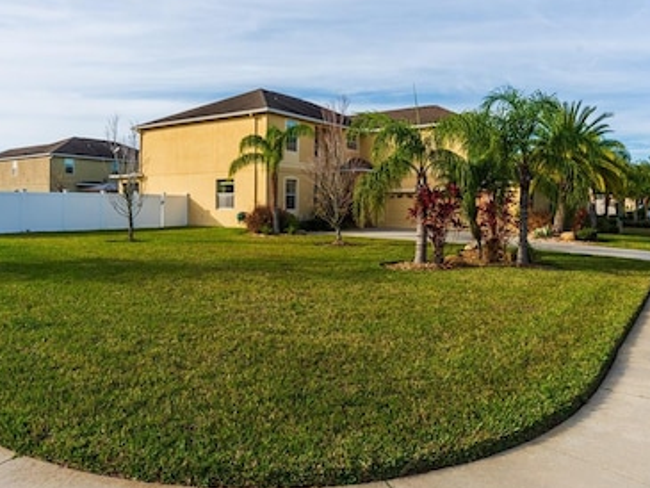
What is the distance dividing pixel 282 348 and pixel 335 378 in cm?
112

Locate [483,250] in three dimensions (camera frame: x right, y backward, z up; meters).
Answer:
(4.36, -15.01, -0.14)

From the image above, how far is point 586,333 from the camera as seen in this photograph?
7.08m

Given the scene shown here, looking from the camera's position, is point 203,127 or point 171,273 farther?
point 203,127

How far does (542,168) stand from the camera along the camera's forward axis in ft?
46.5

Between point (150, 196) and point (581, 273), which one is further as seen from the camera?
point (150, 196)

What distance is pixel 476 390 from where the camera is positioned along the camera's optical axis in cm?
488

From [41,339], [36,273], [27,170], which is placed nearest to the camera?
[41,339]

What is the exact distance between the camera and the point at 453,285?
10.7 m

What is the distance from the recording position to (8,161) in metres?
47.0

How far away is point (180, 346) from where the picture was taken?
607 cm

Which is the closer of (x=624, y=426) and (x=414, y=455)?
(x=414, y=455)

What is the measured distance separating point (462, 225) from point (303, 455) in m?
11.3

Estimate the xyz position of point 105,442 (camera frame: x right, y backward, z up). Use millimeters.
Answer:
(-1510, -3762, -1357)

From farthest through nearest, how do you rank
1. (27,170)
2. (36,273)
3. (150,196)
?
(27,170), (150,196), (36,273)

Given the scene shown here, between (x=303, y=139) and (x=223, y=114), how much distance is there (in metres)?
4.33

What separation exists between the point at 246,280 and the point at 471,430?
286 inches

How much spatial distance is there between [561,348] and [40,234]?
23061mm

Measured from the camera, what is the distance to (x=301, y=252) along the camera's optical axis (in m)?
16.7

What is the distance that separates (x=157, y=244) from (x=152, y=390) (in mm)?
14765

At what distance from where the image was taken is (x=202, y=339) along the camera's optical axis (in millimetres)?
6387

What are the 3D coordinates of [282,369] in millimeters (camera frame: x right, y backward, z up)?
(-423, -5320, -1211)

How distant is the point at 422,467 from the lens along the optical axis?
366 centimetres
